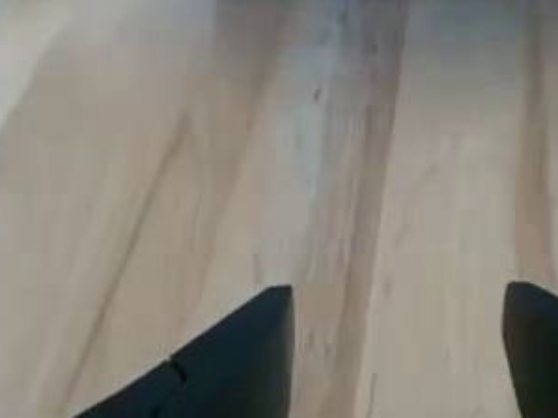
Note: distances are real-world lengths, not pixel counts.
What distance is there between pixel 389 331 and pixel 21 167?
13.7 cm

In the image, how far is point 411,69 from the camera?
201mm

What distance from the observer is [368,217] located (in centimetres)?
17.1

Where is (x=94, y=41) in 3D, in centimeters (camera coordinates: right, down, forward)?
(-7.2, -6.6, 24.3)

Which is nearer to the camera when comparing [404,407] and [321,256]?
[404,407]

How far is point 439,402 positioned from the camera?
0.452 ft

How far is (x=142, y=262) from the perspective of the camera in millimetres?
178

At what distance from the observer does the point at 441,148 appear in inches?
7.07

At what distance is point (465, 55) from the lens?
0.656 ft

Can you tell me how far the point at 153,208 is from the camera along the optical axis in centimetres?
18.9

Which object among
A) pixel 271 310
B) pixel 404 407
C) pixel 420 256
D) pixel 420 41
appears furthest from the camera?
pixel 420 41

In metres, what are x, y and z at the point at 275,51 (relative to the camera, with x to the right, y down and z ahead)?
(-0.001, -0.058, 0.219)

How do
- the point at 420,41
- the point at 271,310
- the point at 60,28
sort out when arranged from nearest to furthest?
the point at 271,310 → the point at 420,41 → the point at 60,28

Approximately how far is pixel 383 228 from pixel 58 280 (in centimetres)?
9.5

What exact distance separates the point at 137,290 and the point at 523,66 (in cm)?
14.1

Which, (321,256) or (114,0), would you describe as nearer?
(321,256)

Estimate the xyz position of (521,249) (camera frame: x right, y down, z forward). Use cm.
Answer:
(6.5, 1.1, 15.5)

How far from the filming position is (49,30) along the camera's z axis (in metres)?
0.25

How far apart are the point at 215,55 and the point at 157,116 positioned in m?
0.03

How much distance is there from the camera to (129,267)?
0.585 feet

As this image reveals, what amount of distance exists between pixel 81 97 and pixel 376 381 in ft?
0.49

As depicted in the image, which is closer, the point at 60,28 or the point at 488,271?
the point at 488,271

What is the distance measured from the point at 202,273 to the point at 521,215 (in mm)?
91
